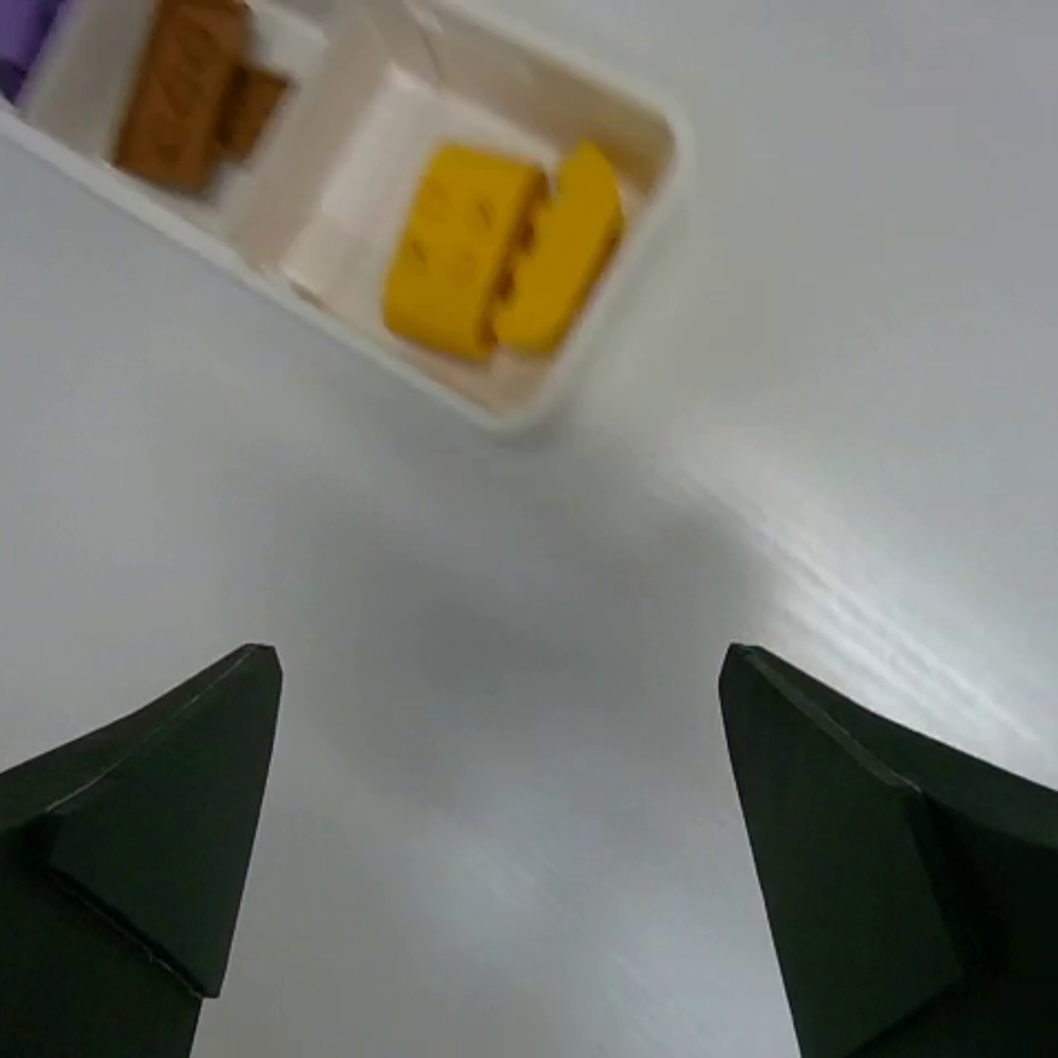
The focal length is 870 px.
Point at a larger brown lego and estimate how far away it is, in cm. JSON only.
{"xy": [168, 144], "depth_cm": 28.6}
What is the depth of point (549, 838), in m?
0.288
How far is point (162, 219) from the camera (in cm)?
25.2
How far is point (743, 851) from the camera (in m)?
0.276
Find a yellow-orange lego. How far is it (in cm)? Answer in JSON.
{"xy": [477, 197], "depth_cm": 25.5}
